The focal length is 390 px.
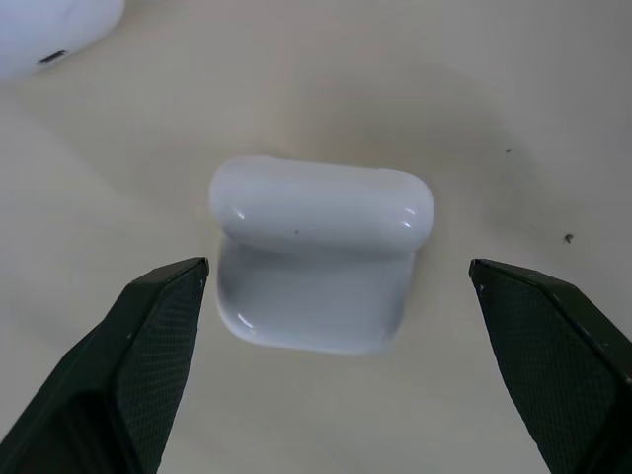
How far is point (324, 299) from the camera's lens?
0.100 meters

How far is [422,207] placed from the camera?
0.095m

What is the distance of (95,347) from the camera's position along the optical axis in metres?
0.060

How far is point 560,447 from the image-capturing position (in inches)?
2.60

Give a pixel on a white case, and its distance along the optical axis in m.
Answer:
(322, 262), 0.099 m

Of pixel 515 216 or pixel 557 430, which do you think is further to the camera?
pixel 515 216

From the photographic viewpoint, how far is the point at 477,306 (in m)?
0.099

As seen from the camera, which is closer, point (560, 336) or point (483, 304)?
point (560, 336)

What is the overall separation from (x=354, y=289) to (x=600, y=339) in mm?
52

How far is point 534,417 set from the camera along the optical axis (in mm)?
73

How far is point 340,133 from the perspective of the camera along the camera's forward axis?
0.323ft

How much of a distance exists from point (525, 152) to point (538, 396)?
0.206ft

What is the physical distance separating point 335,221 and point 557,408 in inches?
2.31

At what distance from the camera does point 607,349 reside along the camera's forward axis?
0.198ft

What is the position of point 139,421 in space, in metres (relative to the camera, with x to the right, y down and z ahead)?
(-0.028, 0.029, 0.062)

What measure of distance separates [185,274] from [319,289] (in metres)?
0.034

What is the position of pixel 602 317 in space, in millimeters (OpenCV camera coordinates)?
(50, 14, 66)
